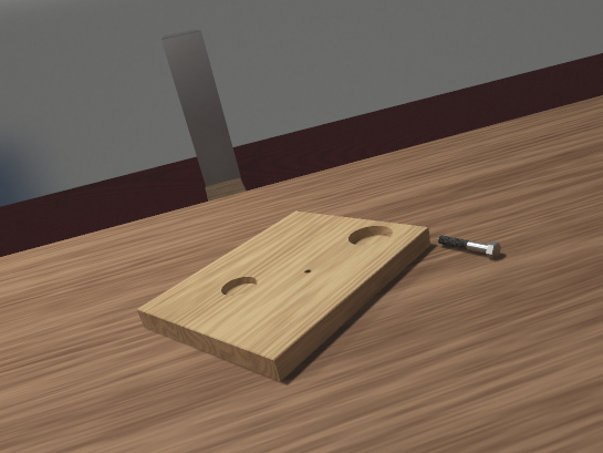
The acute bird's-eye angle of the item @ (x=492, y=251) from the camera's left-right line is 47°.
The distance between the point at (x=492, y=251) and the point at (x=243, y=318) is 0.152 m.
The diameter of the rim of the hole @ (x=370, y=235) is 0.030 m.
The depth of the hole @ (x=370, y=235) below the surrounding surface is 0.007 m.
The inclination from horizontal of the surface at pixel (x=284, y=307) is 0°.
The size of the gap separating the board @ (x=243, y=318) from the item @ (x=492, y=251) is 0.007 m.
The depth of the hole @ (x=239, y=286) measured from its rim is 0.005 m.
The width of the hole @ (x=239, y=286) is 0.023 m.
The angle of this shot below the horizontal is 22°.
